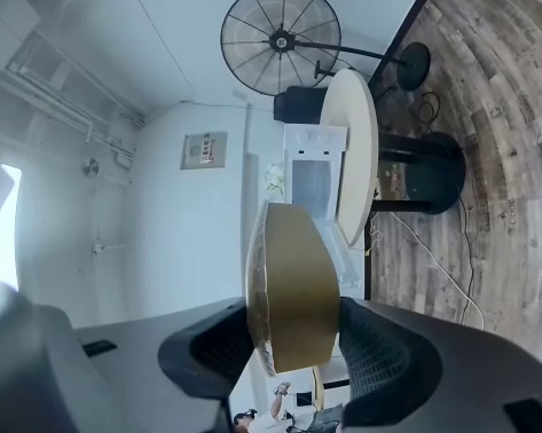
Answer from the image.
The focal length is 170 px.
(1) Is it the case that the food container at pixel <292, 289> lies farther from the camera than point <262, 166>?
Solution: no
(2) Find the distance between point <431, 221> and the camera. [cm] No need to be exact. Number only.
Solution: 88
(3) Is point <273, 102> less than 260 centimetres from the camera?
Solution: yes
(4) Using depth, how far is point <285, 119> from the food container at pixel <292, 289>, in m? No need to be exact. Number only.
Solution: 2.02
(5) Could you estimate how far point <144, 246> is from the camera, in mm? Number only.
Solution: 1866
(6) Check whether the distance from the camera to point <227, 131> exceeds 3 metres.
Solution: no
